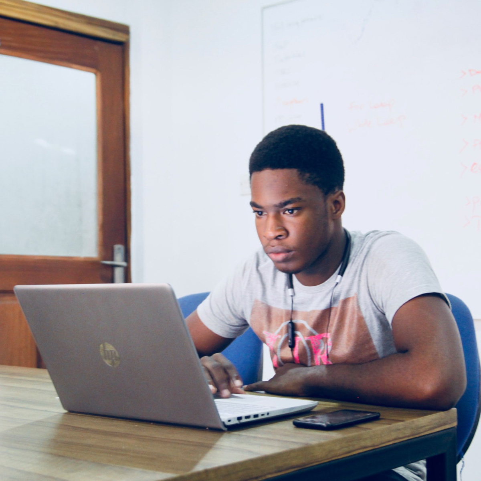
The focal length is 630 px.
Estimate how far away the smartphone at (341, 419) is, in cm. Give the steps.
Edge pixels: (296, 427), (379, 412)
Real size parallel to the image plane ~ 10.9 cm
Size in the image = sqrt((379 - 296)**2 + (427 - 412)**2) = 84 px
Depth = focal length * real size / size in the image = 630 * 10.9 / 84 = 81.8 cm
